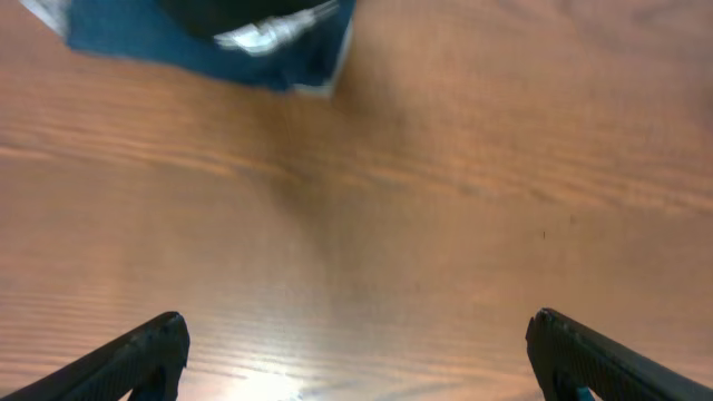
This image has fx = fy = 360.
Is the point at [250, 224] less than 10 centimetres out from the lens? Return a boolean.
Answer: False
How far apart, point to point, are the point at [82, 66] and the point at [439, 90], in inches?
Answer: 14.0
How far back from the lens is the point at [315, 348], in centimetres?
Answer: 32.7
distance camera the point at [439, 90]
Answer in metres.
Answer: 0.392
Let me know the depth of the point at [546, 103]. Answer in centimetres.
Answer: 40.8
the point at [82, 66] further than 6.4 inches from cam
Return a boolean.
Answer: True
